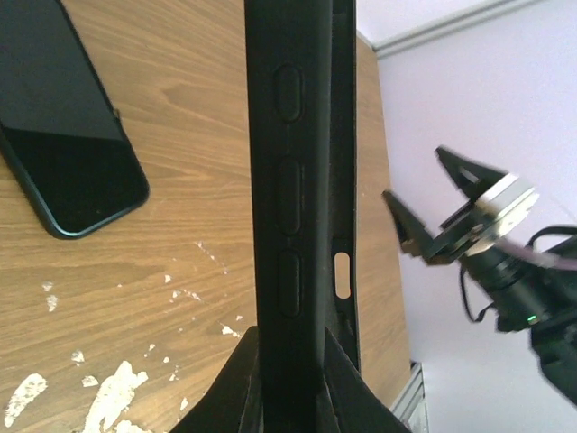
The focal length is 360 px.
Can you tell me whether the spot at [101, 38] or the spot at [379, 219] is closer to the camera? Answer in a sentence.

Of the spot at [101, 38] and the spot at [379, 219], the shallower in depth is the spot at [101, 38].

Can you tell me whether the spot at [400, 70] or the spot at [54, 211] is closer to the camera? Answer in a sentence.

Of the spot at [400, 70] and the spot at [54, 211], the shallower in depth is the spot at [54, 211].

Can you tell me whether the spot at [394, 360] or the spot at [227, 195] is closer to the camera? Answer in a sentence.

Of the spot at [394, 360] and the spot at [227, 195], the shallower in depth is the spot at [227, 195].

what is distance of the spot at [463, 97] to the camera
Give it in cm. Answer in a sentence.

The spot at [463, 97] appears at a camera distance of 72.6 centimetres.

Measure the straight-line distance from the spot at [227, 195] to the spot at [463, 97]. Give it in cm. Answer in a sentence.

Taking depth into account, the spot at [227, 195] and the spot at [463, 97] are 61.2 centimetres apart.

Using depth, how far is the spot at [394, 360] from the spot at [379, 219]? Give it in cm. Answer in a sentence.

The 3D distance between the spot at [394, 360] and the spot at [379, 219] comes to 27.5 centimetres.

Can you measure the spot at [101, 38] to the spot at [400, 70]? Give it in cm. Answer in a sentence.

Measured in 3D, the distance from the spot at [101, 38] to the spot at [400, 70] is 69.5 centimetres.

